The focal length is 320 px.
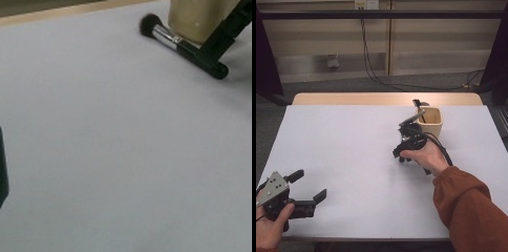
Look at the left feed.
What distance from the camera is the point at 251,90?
1.112 feet

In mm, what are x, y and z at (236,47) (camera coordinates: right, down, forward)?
(153, -110, 434)

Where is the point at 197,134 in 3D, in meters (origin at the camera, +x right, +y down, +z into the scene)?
(0.062, 0.007, 0.272)

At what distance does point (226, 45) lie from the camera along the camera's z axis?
0.323m

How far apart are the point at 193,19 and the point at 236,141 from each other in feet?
0.698

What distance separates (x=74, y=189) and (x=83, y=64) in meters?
0.186

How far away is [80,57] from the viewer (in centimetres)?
37.4

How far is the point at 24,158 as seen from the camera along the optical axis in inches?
9.16

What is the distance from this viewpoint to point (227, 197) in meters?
0.219

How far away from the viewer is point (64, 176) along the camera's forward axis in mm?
222

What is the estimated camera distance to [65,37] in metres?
0.421

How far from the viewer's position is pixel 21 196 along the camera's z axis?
0.206 meters

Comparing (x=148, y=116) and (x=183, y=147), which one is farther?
(x=148, y=116)

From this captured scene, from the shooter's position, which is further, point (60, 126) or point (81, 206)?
point (60, 126)

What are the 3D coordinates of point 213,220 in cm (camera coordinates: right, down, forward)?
(5.6, 6.0, 20.2)

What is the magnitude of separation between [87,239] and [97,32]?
1.068ft

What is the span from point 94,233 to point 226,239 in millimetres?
79

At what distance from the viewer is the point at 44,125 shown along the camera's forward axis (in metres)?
0.265

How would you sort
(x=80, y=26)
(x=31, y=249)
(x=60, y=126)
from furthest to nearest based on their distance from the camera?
(x=80, y=26)
(x=60, y=126)
(x=31, y=249)

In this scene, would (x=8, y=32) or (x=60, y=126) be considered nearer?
(x=60, y=126)

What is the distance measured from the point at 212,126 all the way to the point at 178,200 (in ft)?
0.309

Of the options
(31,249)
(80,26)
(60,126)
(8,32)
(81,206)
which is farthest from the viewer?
(80,26)

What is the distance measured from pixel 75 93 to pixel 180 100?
10.3cm
